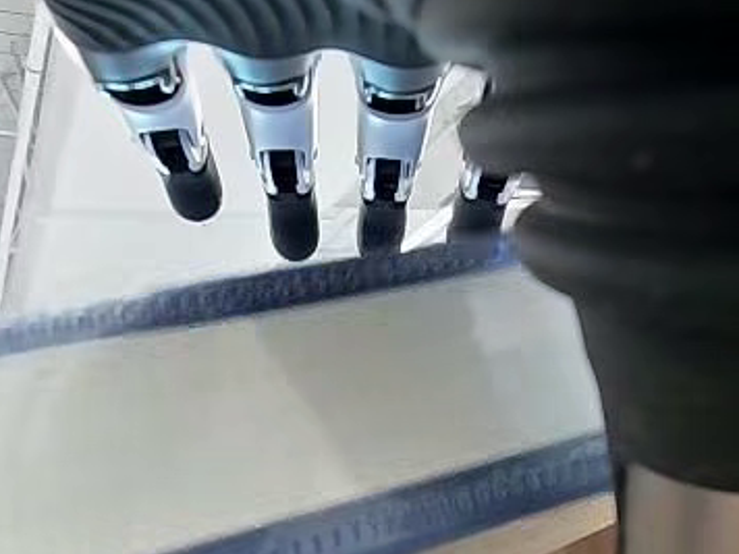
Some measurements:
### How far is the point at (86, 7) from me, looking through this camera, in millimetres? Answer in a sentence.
The distance from the camera to the point at (86, 7) is 91 mm.

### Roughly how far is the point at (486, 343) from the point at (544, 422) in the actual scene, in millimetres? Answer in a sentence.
Taking depth into account, the point at (486, 343) and the point at (544, 422) are 20 mm apart.

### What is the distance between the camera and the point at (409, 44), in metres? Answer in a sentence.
From the lens, the point at (409, 44) is about 0.11 m away.

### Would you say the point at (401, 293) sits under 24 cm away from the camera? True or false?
true

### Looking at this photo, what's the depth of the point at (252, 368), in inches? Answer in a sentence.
Relative to the camera, the point at (252, 368) sits at a depth of 5 in.

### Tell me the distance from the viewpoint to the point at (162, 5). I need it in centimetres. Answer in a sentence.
The camera sees the point at (162, 5) at a depth of 9 cm.

